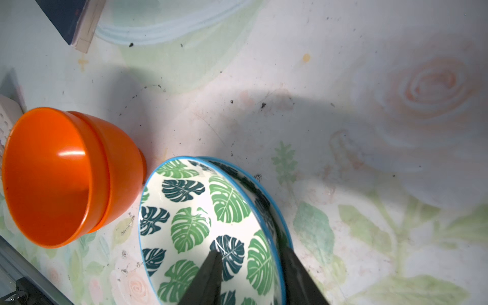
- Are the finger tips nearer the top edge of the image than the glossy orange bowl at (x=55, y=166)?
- no
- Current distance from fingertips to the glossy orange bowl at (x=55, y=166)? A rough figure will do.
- roughly 0.23 m
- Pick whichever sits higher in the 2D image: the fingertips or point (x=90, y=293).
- the fingertips
